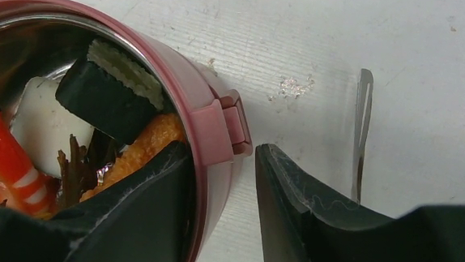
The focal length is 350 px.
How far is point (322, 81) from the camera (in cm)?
27.3
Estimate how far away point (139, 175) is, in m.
0.10
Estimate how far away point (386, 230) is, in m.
0.04
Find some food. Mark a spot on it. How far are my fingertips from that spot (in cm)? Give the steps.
Where the fingertips would meet: at (221, 147), depth ≈ 14.9 cm
Food: at (108, 92), depth ≈ 14.3 cm
Ahead = object depth - fingertip depth = 14.3 - 14.9 = -0.6 cm
Right of the fingertips ≈ -4.6 cm
Down from the fingertips ≈ -2.3 cm
Straight-line distance = sqrt(ahead^2 + right^2 + down^2) = sqrt((-0.6)^2 + (-4.6)^2 + (-2.3)^2) = 5.2 cm
